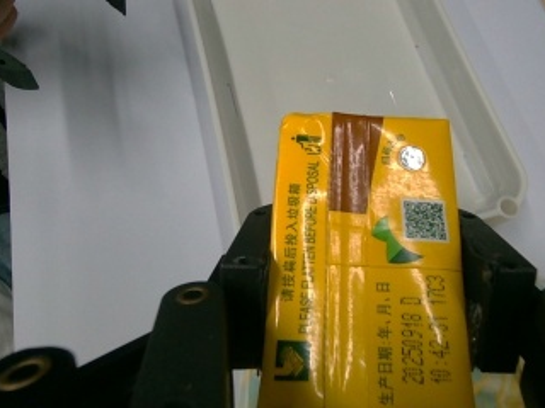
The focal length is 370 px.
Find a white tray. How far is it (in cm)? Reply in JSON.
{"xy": [361, 56], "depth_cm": 34.2}
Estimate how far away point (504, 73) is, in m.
0.343
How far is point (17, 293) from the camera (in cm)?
25.8
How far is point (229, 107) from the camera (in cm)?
30.5
